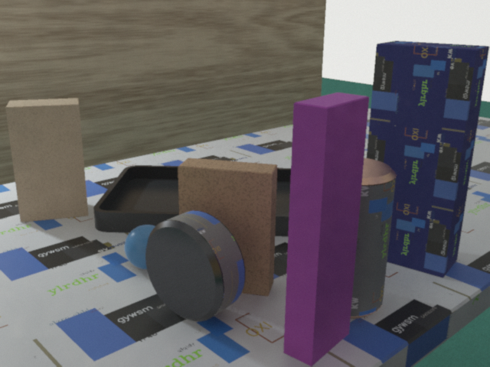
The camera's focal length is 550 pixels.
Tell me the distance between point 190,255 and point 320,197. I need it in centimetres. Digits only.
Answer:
12.2
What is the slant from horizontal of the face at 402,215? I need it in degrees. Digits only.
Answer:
90
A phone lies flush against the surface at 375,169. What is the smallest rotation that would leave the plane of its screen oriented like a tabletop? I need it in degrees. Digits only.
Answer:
0
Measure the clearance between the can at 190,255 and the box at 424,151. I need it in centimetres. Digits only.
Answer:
16.8
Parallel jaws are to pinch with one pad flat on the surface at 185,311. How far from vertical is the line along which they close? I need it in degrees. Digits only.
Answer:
90
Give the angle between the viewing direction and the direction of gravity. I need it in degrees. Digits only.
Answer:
71
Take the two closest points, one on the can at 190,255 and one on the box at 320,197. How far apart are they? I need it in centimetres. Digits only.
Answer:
4.8
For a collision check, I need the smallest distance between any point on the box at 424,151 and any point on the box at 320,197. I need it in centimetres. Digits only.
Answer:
13.4
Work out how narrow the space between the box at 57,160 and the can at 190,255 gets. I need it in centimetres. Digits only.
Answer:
20.5
